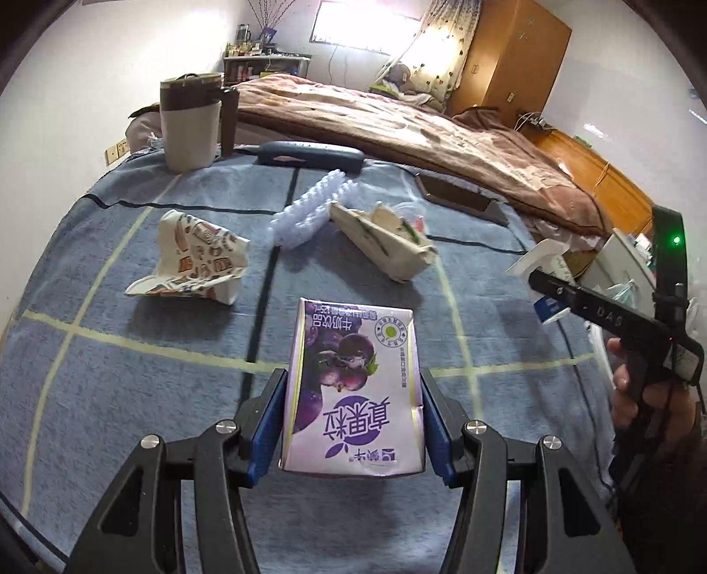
(1) How far away from the viewer does the purple milk carton @ [351, 393] sit? Round it.
Solution: 9 cm
(2) How far away from the viewer does the spot at [239, 402] sit? Round it.
Solution: 14 cm
(3) How far away from the viewer does the spot at [402, 459] sit? Round it.
Solution: 8 cm
